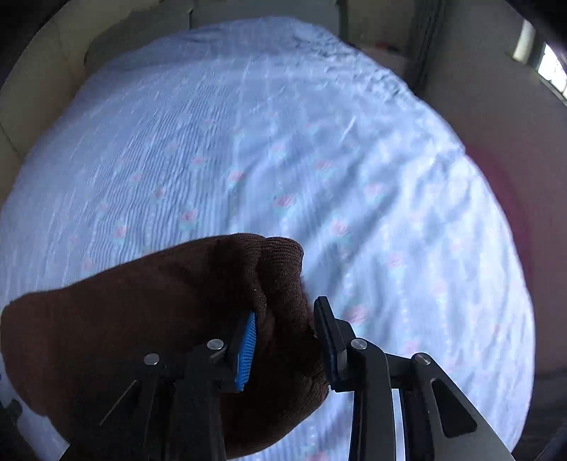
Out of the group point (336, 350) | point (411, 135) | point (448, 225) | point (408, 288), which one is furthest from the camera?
point (411, 135)

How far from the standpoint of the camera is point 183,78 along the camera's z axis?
403 millimetres

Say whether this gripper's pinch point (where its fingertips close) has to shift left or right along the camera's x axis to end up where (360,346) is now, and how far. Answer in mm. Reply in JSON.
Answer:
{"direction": "right", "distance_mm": 28}

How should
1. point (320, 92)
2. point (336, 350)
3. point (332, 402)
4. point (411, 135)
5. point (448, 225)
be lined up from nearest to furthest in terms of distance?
1. point (336, 350)
2. point (332, 402)
3. point (448, 225)
4. point (411, 135)
5. point (320, 92)

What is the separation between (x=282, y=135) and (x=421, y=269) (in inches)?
9.92

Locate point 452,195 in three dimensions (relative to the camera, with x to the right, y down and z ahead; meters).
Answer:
(0.253, -0.074, 0.256)

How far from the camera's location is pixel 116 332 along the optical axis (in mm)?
135

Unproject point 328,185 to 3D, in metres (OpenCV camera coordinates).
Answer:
(0.049, -0.069, 0.245)

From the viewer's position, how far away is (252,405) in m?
0.108

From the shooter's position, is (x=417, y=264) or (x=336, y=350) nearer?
(x=336, y=350)

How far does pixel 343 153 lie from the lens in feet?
0.895

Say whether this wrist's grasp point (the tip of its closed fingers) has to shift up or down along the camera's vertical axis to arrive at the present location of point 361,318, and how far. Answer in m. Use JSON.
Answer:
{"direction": "down", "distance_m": 0.032}

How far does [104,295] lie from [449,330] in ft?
1.158

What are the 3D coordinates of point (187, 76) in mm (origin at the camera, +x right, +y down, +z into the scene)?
(-262, -444, 407)

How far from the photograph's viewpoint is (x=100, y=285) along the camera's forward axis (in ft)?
0.491

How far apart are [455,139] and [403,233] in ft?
1.191

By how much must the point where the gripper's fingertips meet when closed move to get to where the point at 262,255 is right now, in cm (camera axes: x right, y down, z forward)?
(-1.5, -3.0, -0.2)

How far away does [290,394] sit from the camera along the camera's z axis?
0.101 meters

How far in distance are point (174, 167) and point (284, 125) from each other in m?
0.172

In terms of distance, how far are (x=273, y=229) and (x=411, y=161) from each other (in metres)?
0.241

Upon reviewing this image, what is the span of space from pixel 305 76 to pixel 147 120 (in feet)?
1.184

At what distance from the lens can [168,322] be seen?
0.460 feet

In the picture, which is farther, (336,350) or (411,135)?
(411,135)

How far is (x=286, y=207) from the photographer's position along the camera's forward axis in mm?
231

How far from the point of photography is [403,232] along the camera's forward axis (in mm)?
222

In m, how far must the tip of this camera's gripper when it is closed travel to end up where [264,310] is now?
0.018

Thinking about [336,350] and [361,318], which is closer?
[336,350]
